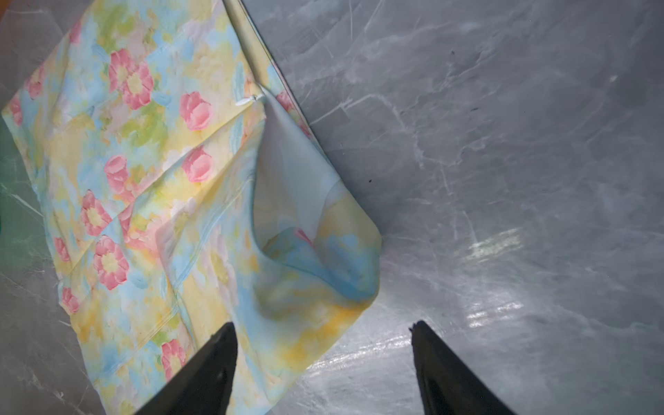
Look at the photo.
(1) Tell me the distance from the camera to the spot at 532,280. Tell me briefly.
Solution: The spot at 532,280 sits about 13.4 cm away.
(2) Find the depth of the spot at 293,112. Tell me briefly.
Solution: Approximately 18.2 cm.
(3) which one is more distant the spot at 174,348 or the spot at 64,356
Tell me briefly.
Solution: the spot at 64,356
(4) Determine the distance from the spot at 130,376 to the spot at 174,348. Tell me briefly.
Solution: That's roughly 8.2 cm.
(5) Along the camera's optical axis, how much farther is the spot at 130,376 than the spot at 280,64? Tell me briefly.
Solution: Roughly 6.9 cm farther from the camera.
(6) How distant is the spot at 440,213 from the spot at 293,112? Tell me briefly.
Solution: Somewhere around 12.6 cm.
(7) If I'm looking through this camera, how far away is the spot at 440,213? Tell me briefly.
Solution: The depth is 14.9 cm.
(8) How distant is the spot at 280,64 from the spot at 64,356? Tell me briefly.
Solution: Somewhere around 43.6 cm.
